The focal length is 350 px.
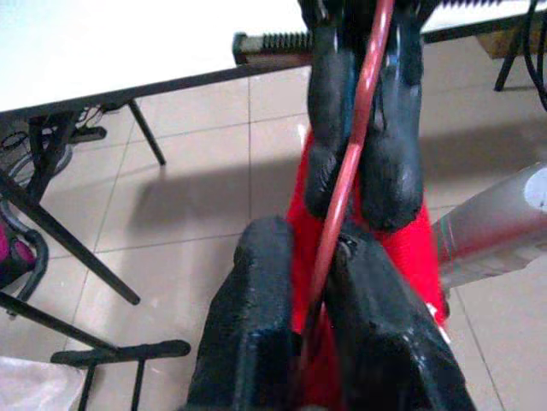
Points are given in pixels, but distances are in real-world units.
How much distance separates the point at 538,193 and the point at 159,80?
1.459 feet

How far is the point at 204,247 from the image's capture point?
1.060 metres

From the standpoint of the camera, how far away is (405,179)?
8.5 cm

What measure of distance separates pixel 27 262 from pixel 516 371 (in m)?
1.404

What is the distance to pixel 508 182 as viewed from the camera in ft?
1.335

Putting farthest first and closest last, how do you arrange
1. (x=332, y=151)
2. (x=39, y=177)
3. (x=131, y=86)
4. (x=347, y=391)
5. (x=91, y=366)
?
1. (x=91, y=366)
2. (x=39, y=177)
3. (x=131, y=86)
4. (x=332, y=151)
5. (x=347, y=391)

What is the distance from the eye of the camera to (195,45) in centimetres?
43.1

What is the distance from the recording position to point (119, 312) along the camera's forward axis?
0.993 meters

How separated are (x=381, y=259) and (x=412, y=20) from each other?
0.079 m

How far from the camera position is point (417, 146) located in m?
0.093

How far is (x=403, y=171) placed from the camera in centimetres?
8.6

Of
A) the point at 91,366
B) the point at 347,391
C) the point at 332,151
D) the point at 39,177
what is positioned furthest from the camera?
the point at 91,366

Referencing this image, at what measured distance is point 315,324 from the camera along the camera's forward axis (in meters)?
0.081

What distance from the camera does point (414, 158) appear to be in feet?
0.292

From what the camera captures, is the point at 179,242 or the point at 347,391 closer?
the point at 347,391

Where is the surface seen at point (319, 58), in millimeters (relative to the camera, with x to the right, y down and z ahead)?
(14, -47, 107)

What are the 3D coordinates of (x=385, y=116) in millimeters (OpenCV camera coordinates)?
(30, -26, 94)

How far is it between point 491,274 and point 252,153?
36.64 inches

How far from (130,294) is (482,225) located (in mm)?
875

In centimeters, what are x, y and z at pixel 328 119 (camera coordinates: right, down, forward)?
(1.5, -2.6, 9.8)

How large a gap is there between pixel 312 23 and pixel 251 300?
10.1 cm

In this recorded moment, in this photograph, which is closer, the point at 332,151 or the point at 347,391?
the point at 347,391

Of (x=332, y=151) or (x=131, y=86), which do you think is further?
(x=131, y=86)
